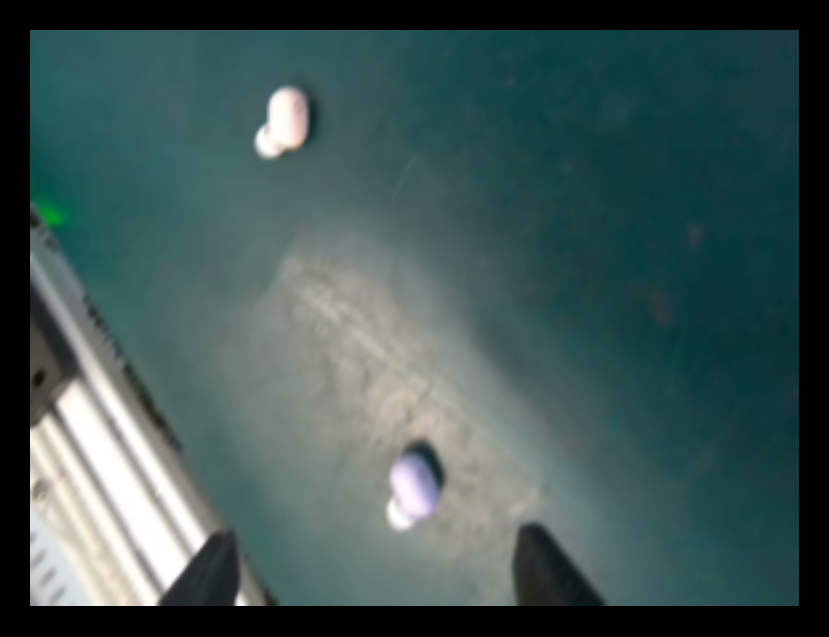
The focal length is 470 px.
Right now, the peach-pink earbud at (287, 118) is 14.4 cm from the gripper tips.
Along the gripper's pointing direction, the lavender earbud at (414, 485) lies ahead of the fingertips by 6.1 cm.
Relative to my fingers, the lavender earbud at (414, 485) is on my right.
